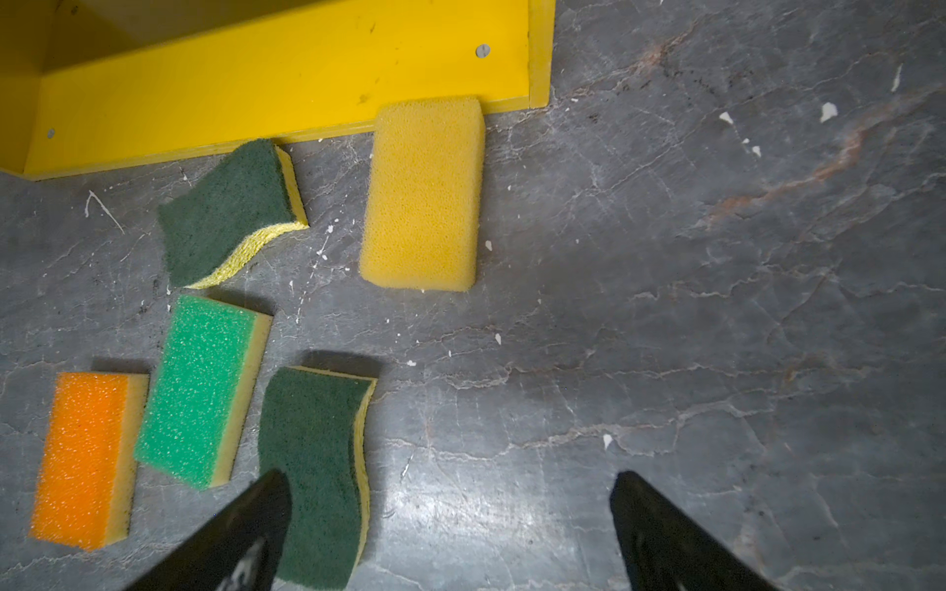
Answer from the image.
Tell me the distance from the viewpoint to the orange sponge @ (86, 471).
Answer:
Approx. 24.6 cm.
In the gripper frame, how far must I translate up or down so I'm aligned with the yellow sponge @ (422, 218)?
Answer:
Up by 3.6 cm.
How far away is the dark green sponge @ (241, 206) from the hand's fingertips?
Answer:
Approx. 23.8 cm.
quick check: the yellow sponge @ (422, 218) left or right of the tool tip
Answer:
Left.
how far forward along the gripper's axis is the bright green sponge @ (198, 401) relative to the finger tips
Answer:
Approx. 11.4 cm.
